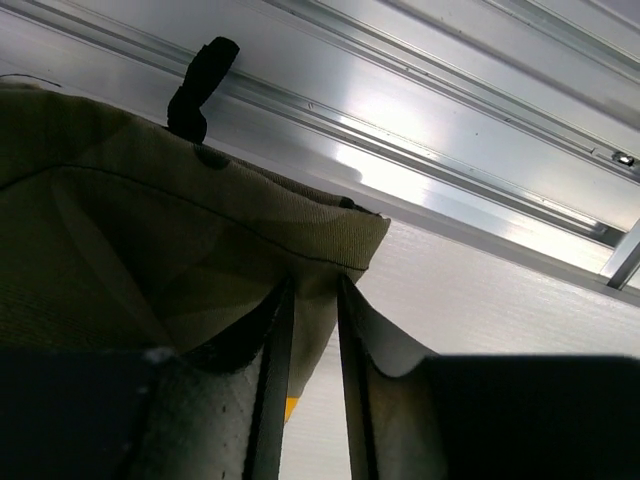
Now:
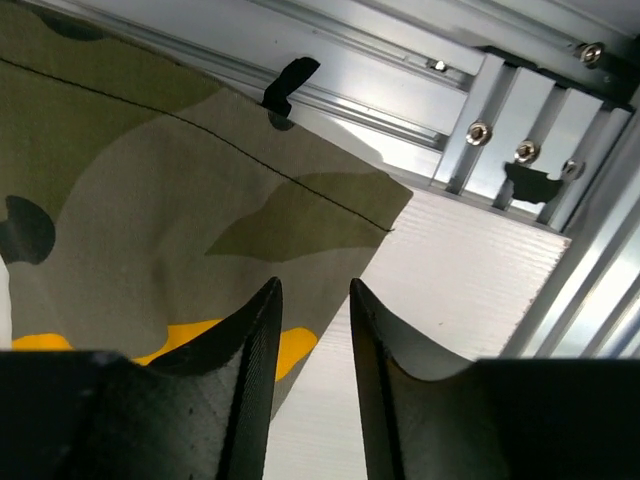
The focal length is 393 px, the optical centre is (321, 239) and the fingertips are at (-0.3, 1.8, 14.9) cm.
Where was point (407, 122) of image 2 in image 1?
[589, 218]
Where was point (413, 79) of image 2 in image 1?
[600, 173]
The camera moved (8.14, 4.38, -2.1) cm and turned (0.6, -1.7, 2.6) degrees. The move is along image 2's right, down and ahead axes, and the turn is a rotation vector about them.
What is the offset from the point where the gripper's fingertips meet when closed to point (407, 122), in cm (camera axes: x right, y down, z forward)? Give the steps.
Match in image 1: (589, 218)
Lens distortion: small
Without the rotation = (589, 218) rotated by (-0.6, 1.7, -2.6) degrees = (605, 209)
Disparity in x = 605 - 407 = 198 px
Pixels from centre = 605 - 321 = 284 px
Depth = (focal length × move right - pixels from centre × move ahead) / disparity = (393 × 8.14 - 284 × (-2.1)) / 198 = (3199.02 - (-596.4)) / 198 = 3795.42 / 198 = 19.2 cm
Right of the camera = (x - centre x) × depth / focal length = (407 - 321) × 19.2 / 393 = 4.2 cm
Down from the camera = (y - centre y) × depth / focal length = (122 - 239) × 19.2 / 393 = -5.7 cm
Offset = (right, down, depth) - fingertips = (4.2, -5.7, 19.2) - (-0.3, 1.8, 14.9) = (4.5, -7.5, 4.3) cm
Between the fingers? no
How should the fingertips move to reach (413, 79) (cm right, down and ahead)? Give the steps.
Match in image 1: (600, 173)
Lens distortion: small
Without the rotation = (600, 173) rotated by (-0.6, 1.7, -2.6) degrees = (614, 163)
Disparity in x = 614 - 413 = 201 px
Pixels from centre = 614 - 321 = 293 px
Depth = (focal length × move right - pixels from centre × move ahead) / disparity = (393 × 8.14 - 293 × (-2.1)) / 201 = (3199.02 - (-615.3)) / 201 = 3814.32 / 201 = 19.0 cm
Right of the camera = (x - centre x) × depth / focal length = (413 - 321) × 19.0 / 393 = 4.4 cm
Down from the camera = (y - centre y) × depth / focal length = (79 - 239) × 19.0 / 393 = -7.7 cm
Offset = (right, down, depth) - fingertips = (4.4, -7.7, 19.0) - (-0.3, 1.8, 14.9) = (4.7, -9.5, 4.1) cm
Between the fingers? no
